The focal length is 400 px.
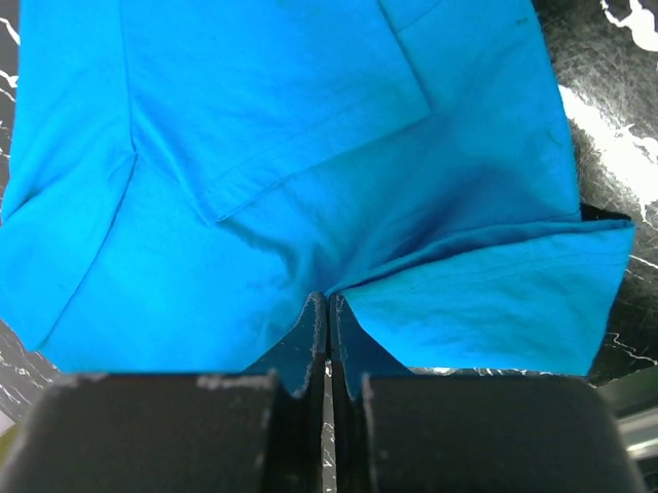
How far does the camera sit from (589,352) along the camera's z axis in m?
0.201

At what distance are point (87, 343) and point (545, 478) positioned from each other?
52.4 cm

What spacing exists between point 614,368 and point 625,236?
0.275ft

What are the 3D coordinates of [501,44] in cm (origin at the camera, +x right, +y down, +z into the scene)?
(6.9, -8.5, 16.4)

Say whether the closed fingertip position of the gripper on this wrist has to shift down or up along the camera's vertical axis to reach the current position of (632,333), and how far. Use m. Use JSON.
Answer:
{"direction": "down", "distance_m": 0.022}

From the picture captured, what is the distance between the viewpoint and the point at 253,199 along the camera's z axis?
10.06 inches

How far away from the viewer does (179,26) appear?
0.219 m

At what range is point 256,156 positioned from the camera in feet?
0.775

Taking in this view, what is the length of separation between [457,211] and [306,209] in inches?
3.49

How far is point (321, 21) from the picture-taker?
0.188 meters

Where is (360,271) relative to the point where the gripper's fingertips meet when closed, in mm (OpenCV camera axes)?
(18, -7, 89)

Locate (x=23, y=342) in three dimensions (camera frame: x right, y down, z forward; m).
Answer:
(-0.398, 0.118, 0.511)

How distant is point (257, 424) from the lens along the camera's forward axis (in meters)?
0.032

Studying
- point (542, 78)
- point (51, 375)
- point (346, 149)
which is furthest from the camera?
point (51, 375)

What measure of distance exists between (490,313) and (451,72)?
121 millimetres

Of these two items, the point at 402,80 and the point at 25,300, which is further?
the point at 25,300

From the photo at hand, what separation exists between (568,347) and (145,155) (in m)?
0.281

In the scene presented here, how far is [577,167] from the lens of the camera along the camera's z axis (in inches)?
6.97

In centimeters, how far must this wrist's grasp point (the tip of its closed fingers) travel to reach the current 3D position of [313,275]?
11.6

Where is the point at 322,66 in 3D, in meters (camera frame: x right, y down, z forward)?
(-0.005, -0.091, 0.198)

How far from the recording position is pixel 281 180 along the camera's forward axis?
0.238 m

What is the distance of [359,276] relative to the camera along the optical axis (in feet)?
0.776

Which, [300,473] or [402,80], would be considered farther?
[402,80]

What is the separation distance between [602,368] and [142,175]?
12.41 inches

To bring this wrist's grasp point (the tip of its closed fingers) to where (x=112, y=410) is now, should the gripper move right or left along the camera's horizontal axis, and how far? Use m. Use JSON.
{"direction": "left", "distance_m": 0.016}

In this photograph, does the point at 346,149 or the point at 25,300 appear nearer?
the point at 346,149

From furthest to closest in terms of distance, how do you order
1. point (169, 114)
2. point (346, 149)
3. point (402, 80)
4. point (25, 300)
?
point (25, 300), point (169, 114), point (346, 149), point (402, 80)
